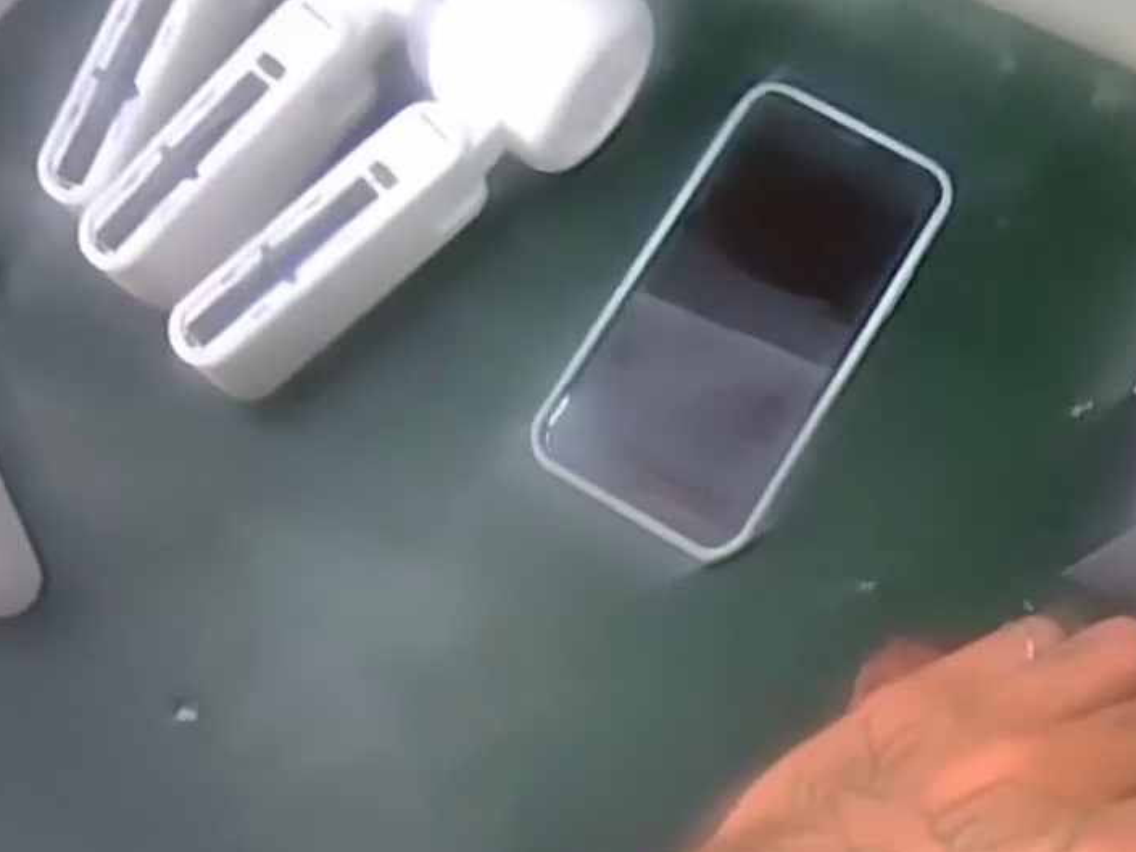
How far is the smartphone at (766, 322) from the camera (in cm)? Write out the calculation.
Opposite edges: (865, 124), (625, 518)
Physical size across the line of sight ~ 14.0 cm
Size in pixels = sqrt((865 - 625)**2 + (518 - 124)**2) = 461 px
Focal length ~ 1270 px
Distance from the camera = focal length * physical size / size in pixels = 1270 * 14.0 / 461 = 38.6 cm
